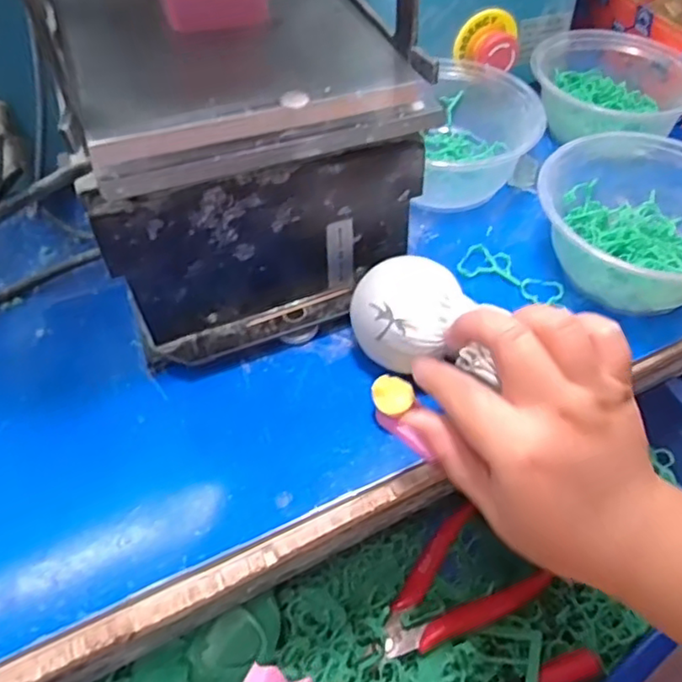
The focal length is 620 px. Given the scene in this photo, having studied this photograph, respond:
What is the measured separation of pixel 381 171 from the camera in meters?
0.303

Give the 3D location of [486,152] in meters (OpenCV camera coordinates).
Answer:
(0.114, -0.148, 0.448)

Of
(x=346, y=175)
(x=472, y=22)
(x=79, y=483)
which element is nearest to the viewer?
(x=346, y=175)

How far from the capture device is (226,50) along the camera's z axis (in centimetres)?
28.1

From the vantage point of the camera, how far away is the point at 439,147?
1.497 feet

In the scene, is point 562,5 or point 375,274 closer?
point 375,274

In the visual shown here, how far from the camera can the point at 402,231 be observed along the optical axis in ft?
1.157

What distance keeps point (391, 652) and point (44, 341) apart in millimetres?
263

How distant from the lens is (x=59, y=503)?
12.73 inches

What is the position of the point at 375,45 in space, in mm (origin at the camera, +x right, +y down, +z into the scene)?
(17, -140, 273)

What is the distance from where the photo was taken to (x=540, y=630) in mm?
377

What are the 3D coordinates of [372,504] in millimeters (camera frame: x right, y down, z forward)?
(19, 75, 312)

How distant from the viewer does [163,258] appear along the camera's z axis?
0.995 ft

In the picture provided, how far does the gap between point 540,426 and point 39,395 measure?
0.860 ft

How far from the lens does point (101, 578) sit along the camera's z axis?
0.300 metres

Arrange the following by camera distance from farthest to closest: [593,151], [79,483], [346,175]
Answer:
[593,151] → [79,483] → [346,175]

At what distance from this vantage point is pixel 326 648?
0.380 meters

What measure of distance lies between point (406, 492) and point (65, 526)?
0.154 m

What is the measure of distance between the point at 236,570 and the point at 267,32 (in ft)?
0.815

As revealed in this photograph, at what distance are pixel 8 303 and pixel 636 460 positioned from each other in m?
0.353

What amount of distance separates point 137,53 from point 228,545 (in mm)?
221

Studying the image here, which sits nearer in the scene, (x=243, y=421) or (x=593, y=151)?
(x=243, y=421)
